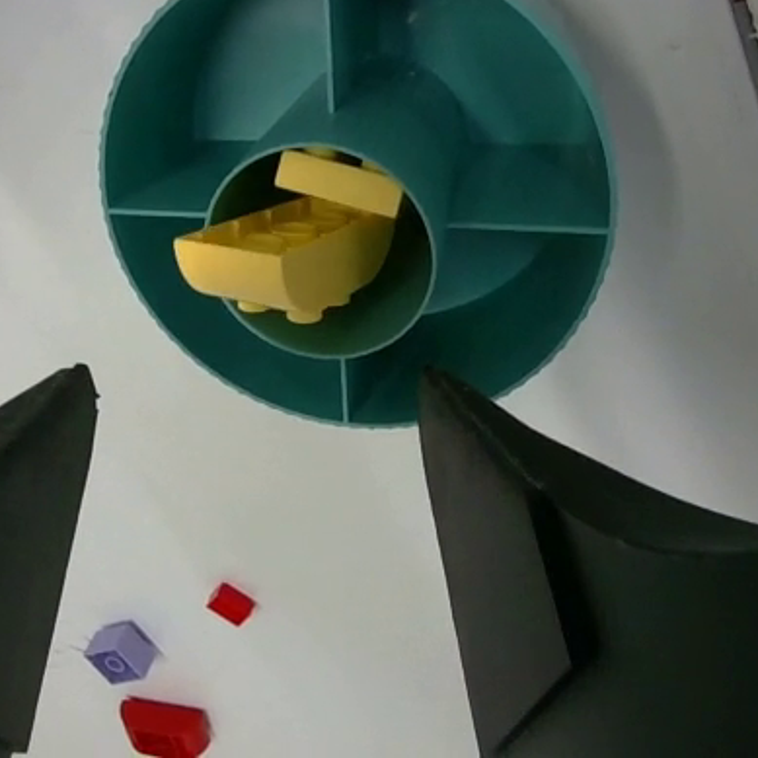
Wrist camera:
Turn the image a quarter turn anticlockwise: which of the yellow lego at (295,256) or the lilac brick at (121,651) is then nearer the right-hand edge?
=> the lilac brick
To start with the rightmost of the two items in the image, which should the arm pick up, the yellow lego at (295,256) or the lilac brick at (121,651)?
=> the yellow lego
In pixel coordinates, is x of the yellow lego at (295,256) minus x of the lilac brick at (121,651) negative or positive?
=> positive
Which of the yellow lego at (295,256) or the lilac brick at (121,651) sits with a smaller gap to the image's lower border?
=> the lilac brick
